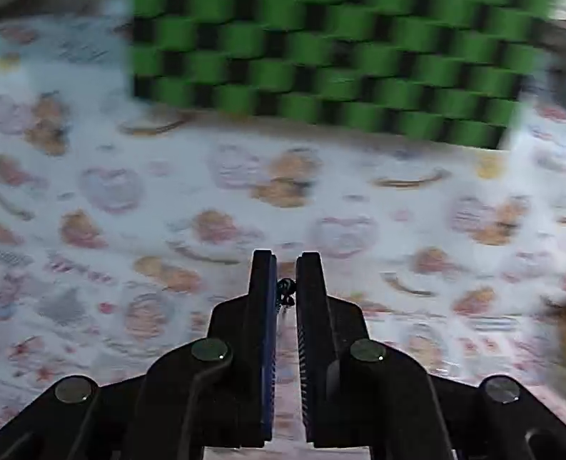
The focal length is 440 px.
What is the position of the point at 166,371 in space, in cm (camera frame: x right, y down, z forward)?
(-2.0, 2.6, 7.4)

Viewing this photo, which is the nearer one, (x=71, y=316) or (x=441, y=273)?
(x=71, y=316)

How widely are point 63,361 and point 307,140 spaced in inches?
7.05

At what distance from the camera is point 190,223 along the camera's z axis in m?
0.239

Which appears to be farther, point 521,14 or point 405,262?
point 405,262

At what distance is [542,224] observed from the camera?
24.0 cm

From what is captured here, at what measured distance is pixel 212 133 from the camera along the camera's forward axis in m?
0.203

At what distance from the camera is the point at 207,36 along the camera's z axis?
0.496ft

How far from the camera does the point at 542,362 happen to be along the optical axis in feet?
0.853

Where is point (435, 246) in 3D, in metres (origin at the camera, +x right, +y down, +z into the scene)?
(0.090, 0.012, 0.250)

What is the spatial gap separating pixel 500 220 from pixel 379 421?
20.4cm

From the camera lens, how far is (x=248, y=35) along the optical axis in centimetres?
15.1

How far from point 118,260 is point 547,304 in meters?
0.307

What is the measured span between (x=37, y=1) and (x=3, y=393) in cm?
26.0

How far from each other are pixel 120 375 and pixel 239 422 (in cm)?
17.4

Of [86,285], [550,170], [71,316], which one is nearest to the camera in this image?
[550,170]

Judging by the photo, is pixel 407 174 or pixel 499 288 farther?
pixel 499 288

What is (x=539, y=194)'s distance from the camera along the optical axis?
225 mm

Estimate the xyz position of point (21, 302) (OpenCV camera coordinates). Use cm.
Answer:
(-16.3, 5.3, 24.1)

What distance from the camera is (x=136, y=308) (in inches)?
10.15

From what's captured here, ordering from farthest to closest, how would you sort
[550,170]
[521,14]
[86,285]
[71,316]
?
[86,285] > [71,316] > [550,170] > [521,14]

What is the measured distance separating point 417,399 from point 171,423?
3.9cm

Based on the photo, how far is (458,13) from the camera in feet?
0.464
